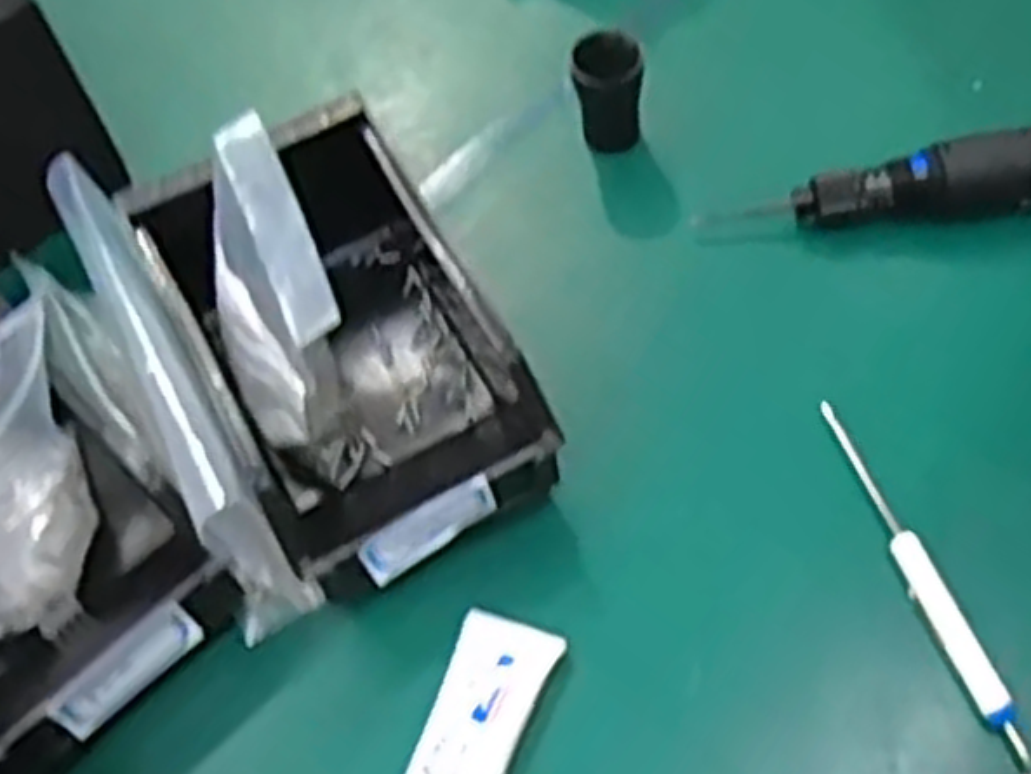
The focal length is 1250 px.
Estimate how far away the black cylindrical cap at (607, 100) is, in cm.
56.1
